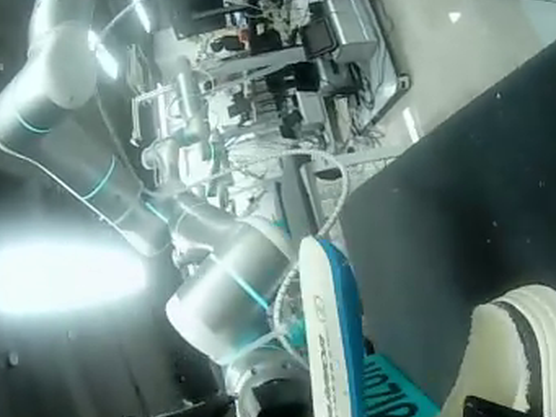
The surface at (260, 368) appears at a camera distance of 33.0 cm.
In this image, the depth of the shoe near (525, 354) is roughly 14.7 cm.
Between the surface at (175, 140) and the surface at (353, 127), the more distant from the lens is the surface at (353, 127).
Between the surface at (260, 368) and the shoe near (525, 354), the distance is 26.0 cm.
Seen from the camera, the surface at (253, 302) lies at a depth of 38.9 cm.
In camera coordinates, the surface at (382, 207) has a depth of 48.0 cm.
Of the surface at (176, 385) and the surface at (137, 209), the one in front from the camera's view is the surface at (137, 209).
